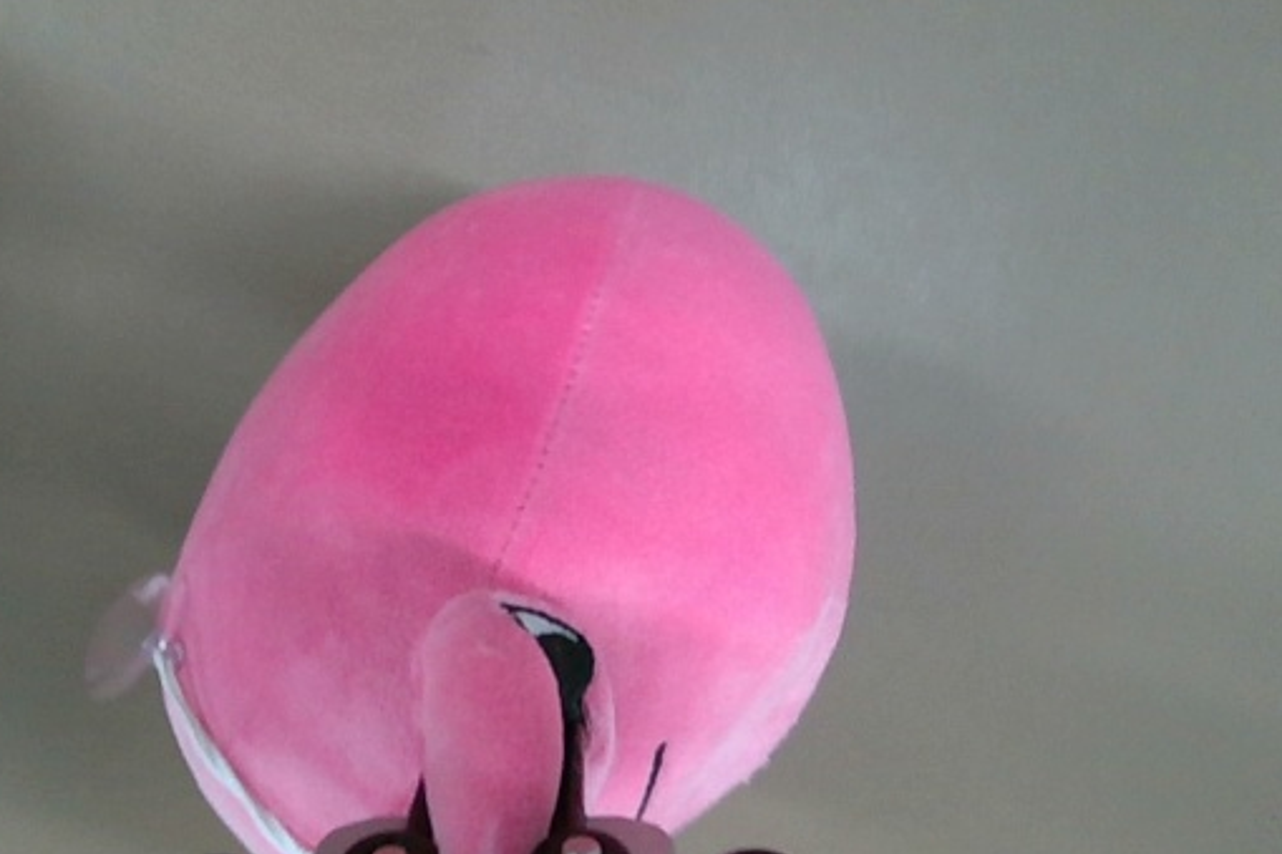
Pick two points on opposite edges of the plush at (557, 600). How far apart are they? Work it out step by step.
Real size ≈ 11.2 cm
Opposite edges: (298, 346), (740, 780)
Size in the image = √((740 − 298)² + (780 − 346)²) = 619 px
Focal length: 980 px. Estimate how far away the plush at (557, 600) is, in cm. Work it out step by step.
Depth = focal length × real size ÷ size in the image = 980 × 11.2 ÷ 619 = 17.7 cm
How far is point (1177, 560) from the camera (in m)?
0.408
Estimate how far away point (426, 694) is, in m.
0.124
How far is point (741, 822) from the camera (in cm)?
43.5
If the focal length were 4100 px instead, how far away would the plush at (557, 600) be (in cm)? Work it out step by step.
Depth = focal length × real size ÷ size in the image = 4100 × 11.2 ÷ 619 = 74.2 cm
